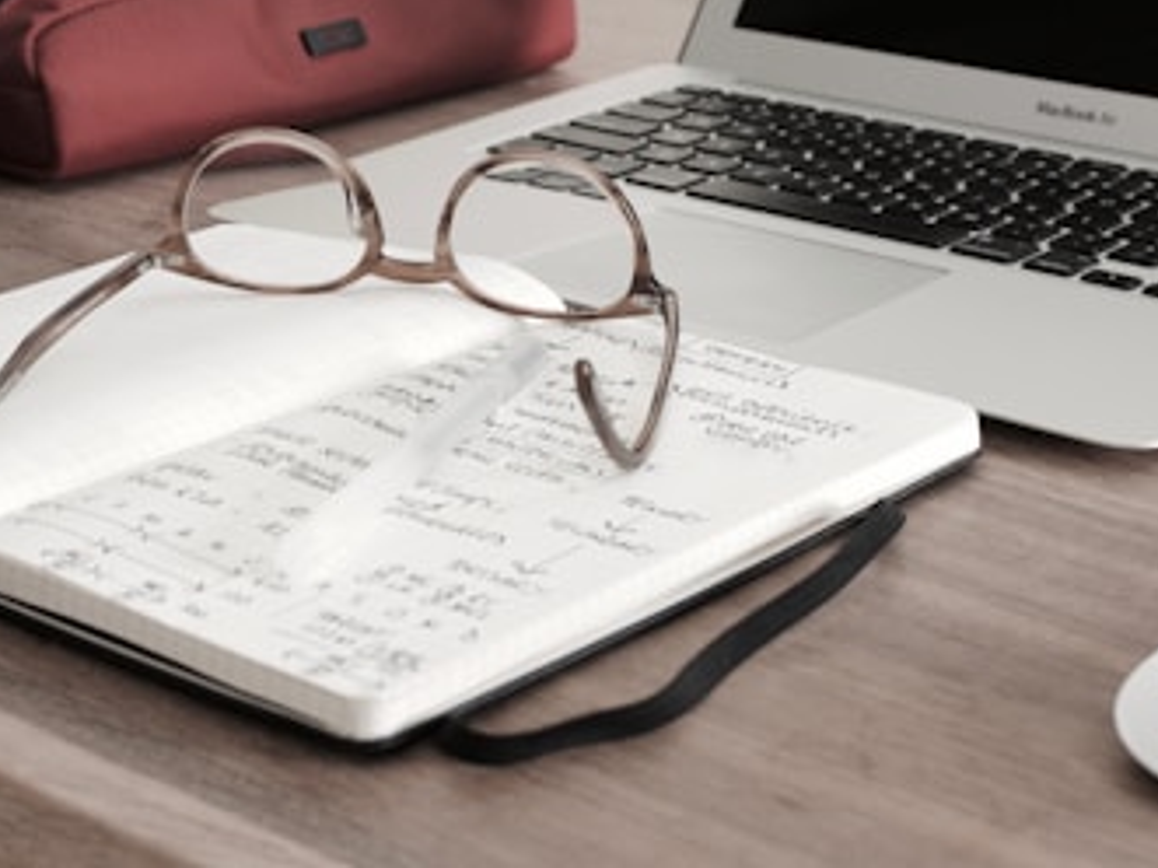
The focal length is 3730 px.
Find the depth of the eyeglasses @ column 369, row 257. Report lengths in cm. about 90.2 cm
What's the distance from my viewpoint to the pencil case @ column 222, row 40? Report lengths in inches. about 43.1 in
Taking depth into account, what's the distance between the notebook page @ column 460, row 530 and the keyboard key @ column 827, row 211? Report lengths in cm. about 26.0 cm
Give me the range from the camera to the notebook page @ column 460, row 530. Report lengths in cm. about 78.1 cm
